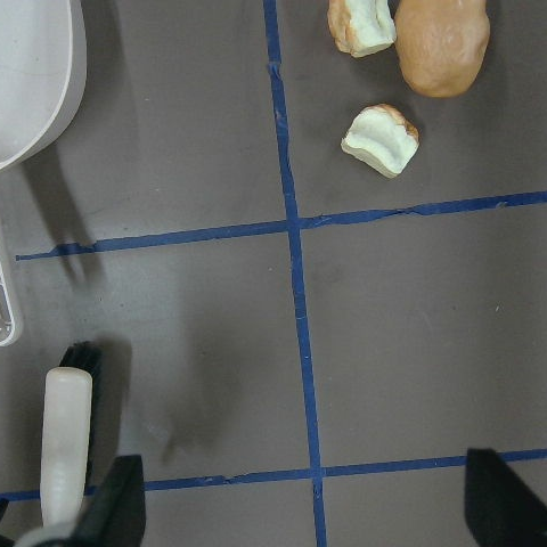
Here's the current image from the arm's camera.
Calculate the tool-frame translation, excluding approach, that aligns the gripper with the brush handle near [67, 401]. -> left by 0.173 metres, down by 0.079 metres
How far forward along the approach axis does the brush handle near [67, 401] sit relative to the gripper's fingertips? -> 0.271 metres
